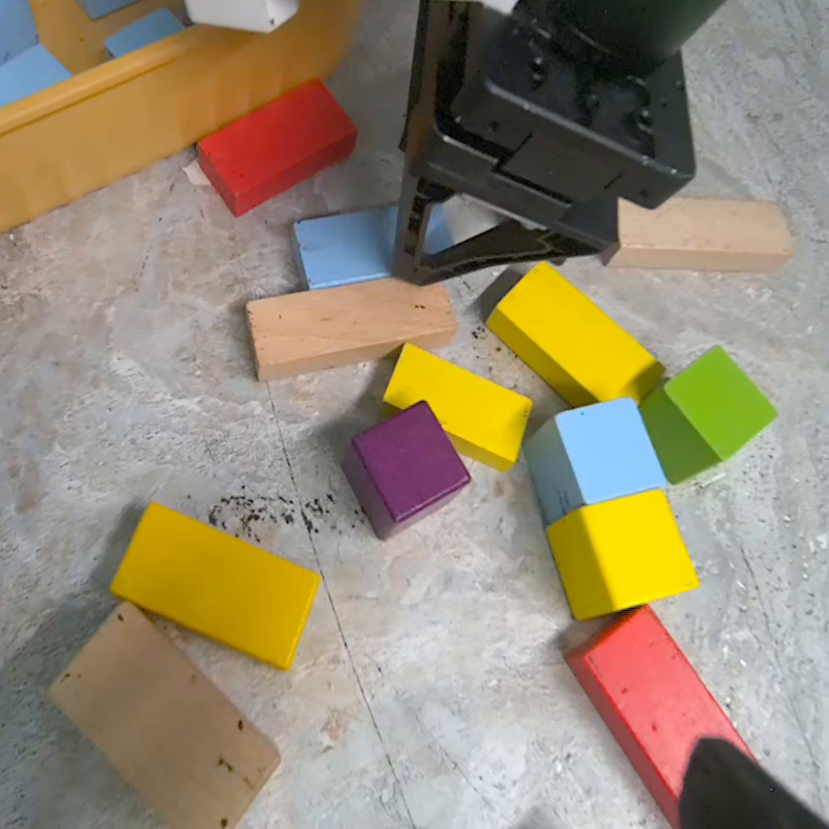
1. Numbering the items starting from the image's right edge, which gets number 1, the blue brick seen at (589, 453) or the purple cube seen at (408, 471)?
the blue brick
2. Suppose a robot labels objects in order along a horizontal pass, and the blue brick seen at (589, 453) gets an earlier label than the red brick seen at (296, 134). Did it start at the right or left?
right
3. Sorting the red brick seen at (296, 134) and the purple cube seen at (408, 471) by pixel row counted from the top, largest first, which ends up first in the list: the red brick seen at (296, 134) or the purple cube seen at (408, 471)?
the purple cube
